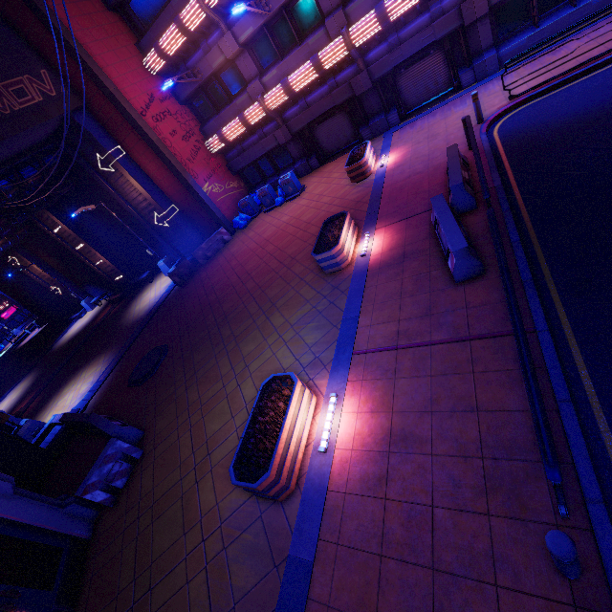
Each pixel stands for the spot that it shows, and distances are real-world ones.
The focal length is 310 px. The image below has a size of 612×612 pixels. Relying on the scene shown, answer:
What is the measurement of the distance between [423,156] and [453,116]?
9.44 feet

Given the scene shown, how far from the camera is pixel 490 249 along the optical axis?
6.93 metres

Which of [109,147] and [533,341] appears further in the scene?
[109,147]

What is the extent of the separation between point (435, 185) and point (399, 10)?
856cm

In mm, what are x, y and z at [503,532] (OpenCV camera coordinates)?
(2436, 2790, 3775)

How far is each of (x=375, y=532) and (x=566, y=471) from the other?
266 centimetres

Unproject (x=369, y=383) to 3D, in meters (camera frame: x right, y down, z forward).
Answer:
(1.31, 1.60, 6.29)

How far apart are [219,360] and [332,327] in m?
4.26

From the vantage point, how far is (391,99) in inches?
620

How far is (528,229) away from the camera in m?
6.95

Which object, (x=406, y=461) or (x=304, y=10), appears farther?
(x=304, y=10)

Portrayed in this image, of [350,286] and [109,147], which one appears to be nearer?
[350,286]

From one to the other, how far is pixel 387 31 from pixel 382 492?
1774 centimetres

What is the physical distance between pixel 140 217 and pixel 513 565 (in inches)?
859

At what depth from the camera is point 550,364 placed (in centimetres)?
471

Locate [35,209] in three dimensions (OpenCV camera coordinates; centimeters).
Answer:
(-1528, -544, 1731)

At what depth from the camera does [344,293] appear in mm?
8820

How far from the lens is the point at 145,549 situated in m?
6.60

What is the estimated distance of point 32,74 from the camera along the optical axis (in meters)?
13.8

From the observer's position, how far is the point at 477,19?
12.7 meters

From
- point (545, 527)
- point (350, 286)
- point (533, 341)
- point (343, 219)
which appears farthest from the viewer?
point (343, 219)

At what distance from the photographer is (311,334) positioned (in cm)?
841

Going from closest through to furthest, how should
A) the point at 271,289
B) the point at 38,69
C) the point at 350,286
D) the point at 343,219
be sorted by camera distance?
the point at 350,286
the point at 343,219
the point at 271,289
the point at 38,69
